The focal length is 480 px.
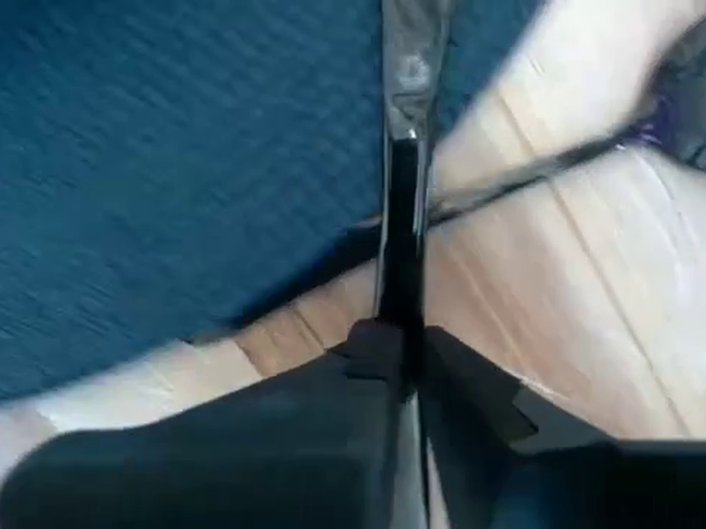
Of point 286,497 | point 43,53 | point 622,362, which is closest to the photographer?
point 286,497

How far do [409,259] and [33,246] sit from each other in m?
0.08

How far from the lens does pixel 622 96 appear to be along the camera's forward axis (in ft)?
0.36

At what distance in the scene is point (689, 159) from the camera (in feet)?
0.36

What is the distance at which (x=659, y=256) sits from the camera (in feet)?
0.38

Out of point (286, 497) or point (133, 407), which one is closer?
point (286, 497)

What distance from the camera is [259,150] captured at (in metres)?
0.10

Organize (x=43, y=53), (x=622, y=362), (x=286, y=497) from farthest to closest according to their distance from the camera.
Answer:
(x=622, y=362)
(x=43, y=53)
(x=286, y=497)

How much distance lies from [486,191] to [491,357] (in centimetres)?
4.0

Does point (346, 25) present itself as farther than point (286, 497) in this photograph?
Yes

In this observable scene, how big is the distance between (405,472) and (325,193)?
65 millimetres

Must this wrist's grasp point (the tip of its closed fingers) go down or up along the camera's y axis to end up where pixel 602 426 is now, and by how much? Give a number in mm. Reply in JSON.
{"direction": "down", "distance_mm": 23}

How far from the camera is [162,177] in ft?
0.33

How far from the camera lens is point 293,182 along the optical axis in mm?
102

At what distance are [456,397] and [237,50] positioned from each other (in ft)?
0.26

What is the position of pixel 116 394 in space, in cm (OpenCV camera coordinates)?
(-5.4, 3.0, 11.0)

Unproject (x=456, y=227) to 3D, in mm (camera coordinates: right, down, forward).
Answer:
(24, -9, 111)

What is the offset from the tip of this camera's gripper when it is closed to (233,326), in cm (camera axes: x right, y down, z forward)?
(-4.1, -0.5, 0.0)

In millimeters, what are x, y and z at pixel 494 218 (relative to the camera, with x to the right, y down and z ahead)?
(33, -11, 112)

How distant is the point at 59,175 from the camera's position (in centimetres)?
10.0

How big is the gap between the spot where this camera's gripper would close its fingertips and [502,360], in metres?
0.02

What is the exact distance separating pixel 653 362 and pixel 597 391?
0.02m

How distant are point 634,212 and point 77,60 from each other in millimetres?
128

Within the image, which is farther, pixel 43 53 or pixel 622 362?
pixel 622 362

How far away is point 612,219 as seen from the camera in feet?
0.37

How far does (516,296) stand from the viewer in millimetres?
114

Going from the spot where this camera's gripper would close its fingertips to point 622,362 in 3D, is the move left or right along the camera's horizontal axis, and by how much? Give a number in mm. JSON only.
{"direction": "right", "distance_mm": 54}
